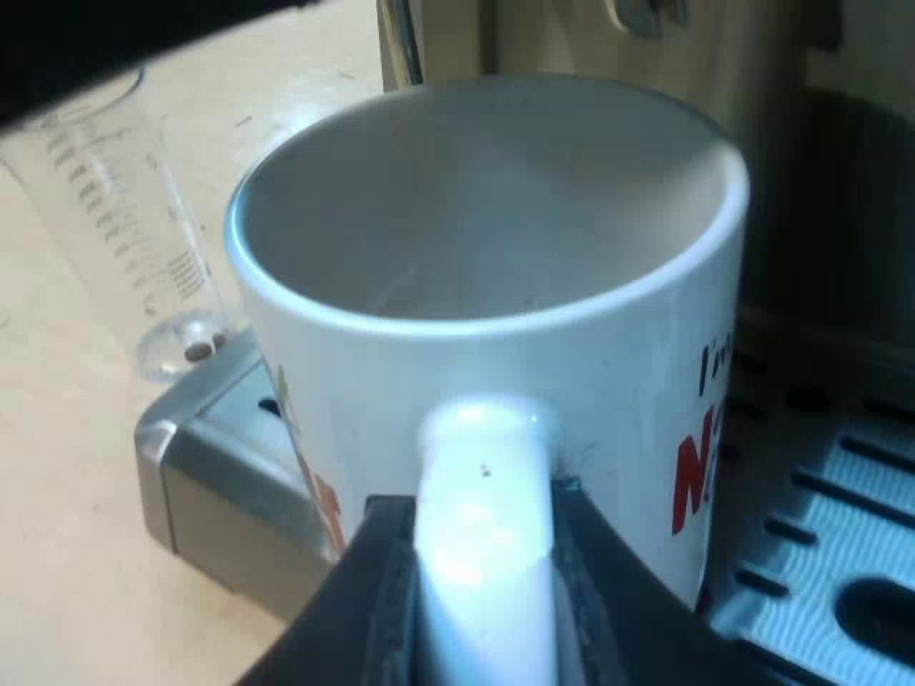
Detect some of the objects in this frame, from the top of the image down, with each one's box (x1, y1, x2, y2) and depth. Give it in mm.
- silver coffee machine: [136, 0, 915, 685]; 192 mm
- clear plastic measuring cup: [0, 69, 232, 380]; 275 mm

